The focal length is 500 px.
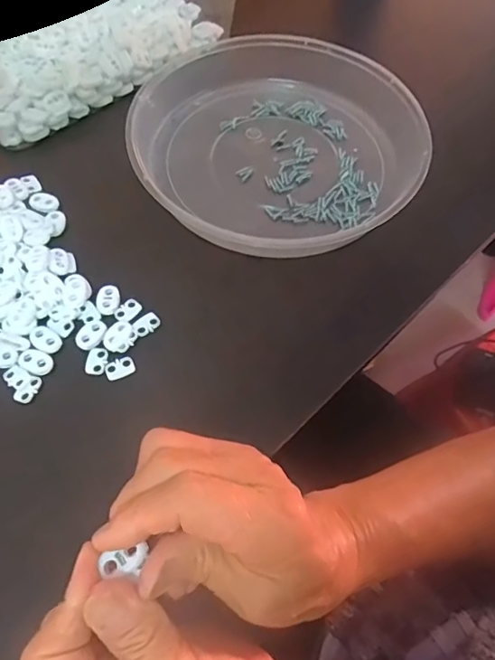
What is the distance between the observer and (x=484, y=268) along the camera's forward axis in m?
1.327

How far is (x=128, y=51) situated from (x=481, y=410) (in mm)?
578

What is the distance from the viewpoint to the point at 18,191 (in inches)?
15.53

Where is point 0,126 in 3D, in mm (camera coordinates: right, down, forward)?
(-203, -167, 414)

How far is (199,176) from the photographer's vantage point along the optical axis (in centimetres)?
42.0

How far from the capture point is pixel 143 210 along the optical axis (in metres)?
0.391

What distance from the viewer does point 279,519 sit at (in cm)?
19.4

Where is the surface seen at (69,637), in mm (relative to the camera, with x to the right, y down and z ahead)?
(-67, 116, 190)

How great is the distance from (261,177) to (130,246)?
125 millimetres

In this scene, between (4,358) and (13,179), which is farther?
(13,179)

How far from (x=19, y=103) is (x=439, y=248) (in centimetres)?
84.6

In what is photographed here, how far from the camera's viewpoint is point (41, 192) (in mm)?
397

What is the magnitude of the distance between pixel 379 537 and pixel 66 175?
13.87 inches

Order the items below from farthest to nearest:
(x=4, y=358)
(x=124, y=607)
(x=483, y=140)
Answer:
(x=483, y=140) → (x=4, y=358) → (x=124, y=607)

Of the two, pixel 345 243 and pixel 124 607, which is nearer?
pixel 124 607

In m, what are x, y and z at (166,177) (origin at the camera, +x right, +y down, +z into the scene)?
(-0.066, -0.125, 0.414)

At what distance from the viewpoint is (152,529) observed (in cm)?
19.6

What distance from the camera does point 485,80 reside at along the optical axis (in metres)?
0.785

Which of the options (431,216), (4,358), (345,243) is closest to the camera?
(4,358)

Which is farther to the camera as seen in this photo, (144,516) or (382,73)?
(382,73)

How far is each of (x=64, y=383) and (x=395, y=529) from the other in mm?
214

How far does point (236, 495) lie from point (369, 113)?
0.383 meters

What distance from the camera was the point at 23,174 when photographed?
41.1 centimetres
